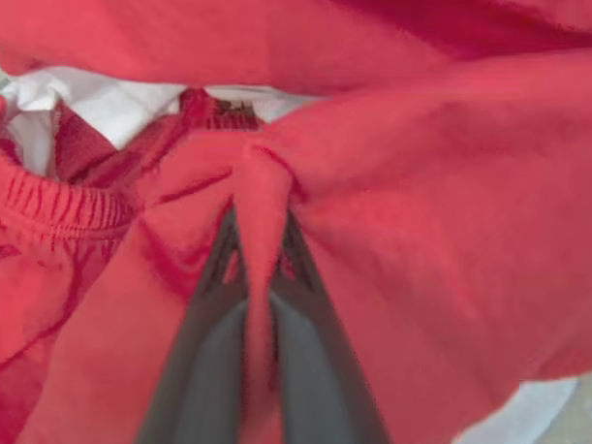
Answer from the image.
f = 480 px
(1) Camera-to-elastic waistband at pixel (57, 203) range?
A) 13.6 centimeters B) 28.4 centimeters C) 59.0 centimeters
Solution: A
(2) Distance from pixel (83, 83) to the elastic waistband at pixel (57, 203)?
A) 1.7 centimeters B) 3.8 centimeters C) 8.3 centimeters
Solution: B
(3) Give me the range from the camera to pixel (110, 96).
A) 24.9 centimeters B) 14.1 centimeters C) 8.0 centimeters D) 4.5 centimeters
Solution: B
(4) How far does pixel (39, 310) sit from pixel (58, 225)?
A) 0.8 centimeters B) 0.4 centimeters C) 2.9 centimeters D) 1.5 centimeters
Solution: C
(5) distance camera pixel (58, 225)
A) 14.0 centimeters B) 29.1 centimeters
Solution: A
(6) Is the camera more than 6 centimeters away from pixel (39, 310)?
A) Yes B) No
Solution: A
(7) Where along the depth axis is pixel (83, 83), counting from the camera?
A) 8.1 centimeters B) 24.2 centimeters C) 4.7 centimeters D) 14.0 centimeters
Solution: D
